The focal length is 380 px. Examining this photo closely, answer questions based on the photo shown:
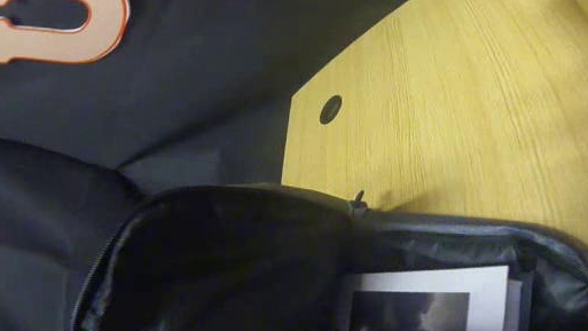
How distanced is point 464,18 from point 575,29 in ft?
0.525

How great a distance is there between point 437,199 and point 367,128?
182 mm

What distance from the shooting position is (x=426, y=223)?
0.888 ft

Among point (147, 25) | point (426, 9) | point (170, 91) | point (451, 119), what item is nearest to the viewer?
point (451, 119)

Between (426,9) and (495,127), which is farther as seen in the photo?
(426,9)

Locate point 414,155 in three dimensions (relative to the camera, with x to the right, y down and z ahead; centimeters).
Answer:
(12.5, -1.5, 37.5)

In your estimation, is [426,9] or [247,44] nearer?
[426,9]

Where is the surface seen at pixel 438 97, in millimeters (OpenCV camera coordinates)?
(151, -89, 375)

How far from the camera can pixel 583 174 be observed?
0.203 m

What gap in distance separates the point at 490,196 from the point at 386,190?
0.444ft

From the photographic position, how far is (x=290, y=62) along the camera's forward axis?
2.181ft

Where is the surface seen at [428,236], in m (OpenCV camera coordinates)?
(0.103, 0.061, 0.264)

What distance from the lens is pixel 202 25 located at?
56.8 cm

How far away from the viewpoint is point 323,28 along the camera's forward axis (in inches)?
23.09

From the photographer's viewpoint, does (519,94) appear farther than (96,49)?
No

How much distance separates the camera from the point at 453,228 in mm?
245

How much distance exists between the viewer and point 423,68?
417mm

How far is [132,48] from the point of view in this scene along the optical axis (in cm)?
59.6

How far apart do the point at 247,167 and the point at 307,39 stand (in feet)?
1.507

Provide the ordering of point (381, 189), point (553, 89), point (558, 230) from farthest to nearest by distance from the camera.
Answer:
1. point (381, 189)
2. point (553, 89)
3. point (558, 230)

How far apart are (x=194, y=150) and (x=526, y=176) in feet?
2.644

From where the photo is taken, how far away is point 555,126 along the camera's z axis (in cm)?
23.8

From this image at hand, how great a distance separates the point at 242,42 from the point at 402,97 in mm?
324
